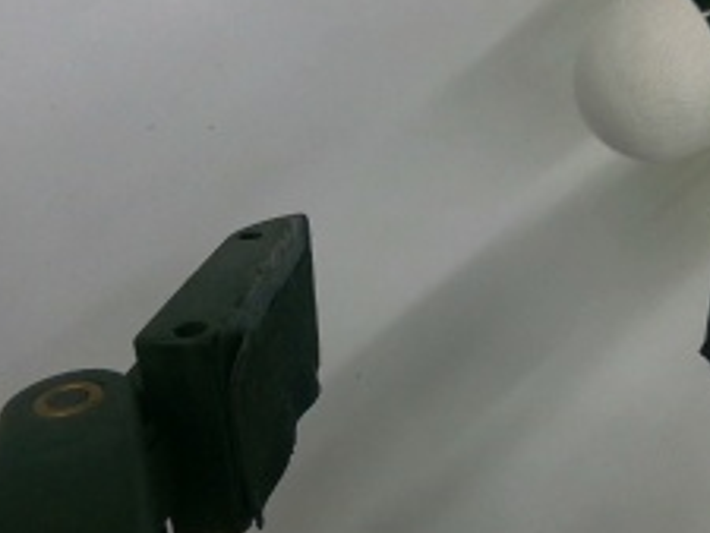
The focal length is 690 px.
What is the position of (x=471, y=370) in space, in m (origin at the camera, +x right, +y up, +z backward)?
(0.025, -0.022, -0.141)

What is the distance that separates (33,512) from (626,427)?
114 mm

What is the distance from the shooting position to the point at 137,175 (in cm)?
15.0

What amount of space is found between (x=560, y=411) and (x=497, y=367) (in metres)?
0.016

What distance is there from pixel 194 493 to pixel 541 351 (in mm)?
84

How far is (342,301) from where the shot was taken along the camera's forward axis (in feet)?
0.474

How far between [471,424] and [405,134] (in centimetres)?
6.3

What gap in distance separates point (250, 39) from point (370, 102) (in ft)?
0.093

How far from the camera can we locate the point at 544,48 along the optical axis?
5.77 inches

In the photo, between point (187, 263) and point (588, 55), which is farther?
point (187, 263)

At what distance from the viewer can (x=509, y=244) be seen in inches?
5.62

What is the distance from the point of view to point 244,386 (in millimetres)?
79

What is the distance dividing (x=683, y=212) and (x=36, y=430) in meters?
0.126

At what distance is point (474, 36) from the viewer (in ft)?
0.486

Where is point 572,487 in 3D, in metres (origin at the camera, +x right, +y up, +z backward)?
(0.046, -0.046, -0.137)

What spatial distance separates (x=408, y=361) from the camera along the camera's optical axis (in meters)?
0.142

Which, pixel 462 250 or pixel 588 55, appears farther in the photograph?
pixel 462 250

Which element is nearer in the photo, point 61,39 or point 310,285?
point 310,285

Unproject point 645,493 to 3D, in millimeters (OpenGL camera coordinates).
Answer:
(61, -48, -135)

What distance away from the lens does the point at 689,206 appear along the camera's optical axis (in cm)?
14.0

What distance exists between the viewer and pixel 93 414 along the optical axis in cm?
7.4
